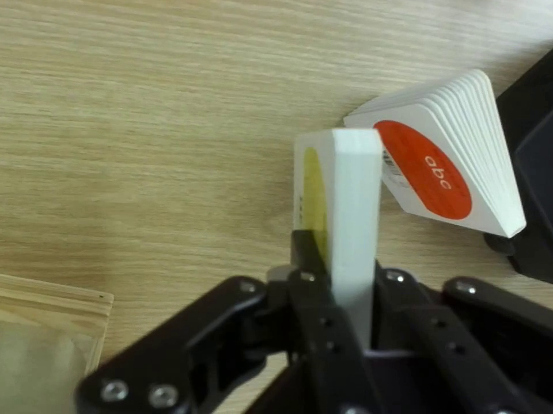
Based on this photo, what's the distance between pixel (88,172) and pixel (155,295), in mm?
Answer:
roughly 95 mm
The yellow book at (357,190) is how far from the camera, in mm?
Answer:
Roughly 124 mm from the viewpoint.
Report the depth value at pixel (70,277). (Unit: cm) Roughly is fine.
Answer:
27 cm, roughly.
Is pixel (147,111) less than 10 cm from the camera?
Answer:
no
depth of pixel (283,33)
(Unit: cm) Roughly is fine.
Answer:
Depth: 29 cm.
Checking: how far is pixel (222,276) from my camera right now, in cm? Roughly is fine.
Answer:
Depth: 30 cm.
